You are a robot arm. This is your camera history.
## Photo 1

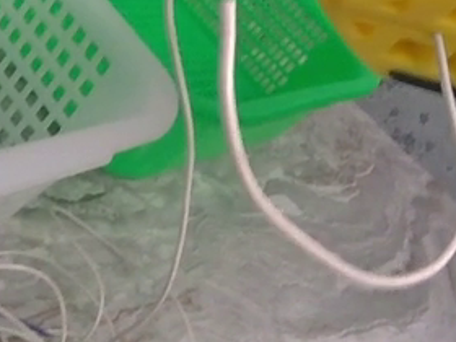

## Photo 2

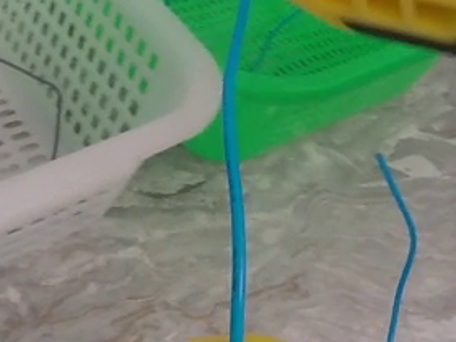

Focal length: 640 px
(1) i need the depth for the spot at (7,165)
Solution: Roughly 33.5 cm.
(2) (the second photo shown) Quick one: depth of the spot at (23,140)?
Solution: Roughly 34.8 cm.
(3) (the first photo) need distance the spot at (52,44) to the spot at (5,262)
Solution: Roughly 10.8 cm.
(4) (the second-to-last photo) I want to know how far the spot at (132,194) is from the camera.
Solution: Roughly 38.7 cm.
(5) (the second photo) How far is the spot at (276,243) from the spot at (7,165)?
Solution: Roughly 14.9 cm.
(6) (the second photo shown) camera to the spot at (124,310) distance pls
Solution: Roughly 30.6 cm.
